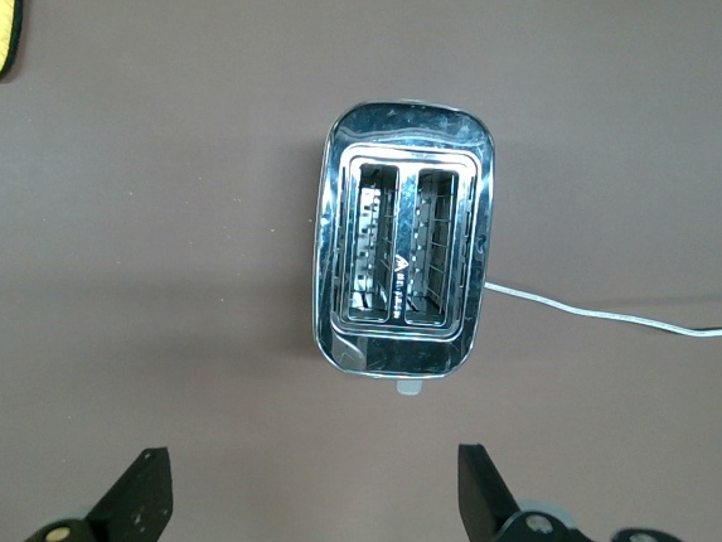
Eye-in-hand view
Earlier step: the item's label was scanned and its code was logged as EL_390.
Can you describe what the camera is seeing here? A shiny two-slot toaster sits on a plain grey-brown surface, seen from above, with a pale cord running off to the right. Dark gripper parts show along the bottom edge, and part of a yellow and black object is at the top left. A few small crumbs or specks are scattered on the surface to the left.
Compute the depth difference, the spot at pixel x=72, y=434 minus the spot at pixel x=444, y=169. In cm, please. 19.3
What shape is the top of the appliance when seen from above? It is a rectangle with rounded corners.
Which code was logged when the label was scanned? EL_390
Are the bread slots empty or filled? Both slots look empty.
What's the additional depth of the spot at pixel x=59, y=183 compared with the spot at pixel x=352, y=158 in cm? 16.5
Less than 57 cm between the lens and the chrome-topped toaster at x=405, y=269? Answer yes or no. yes
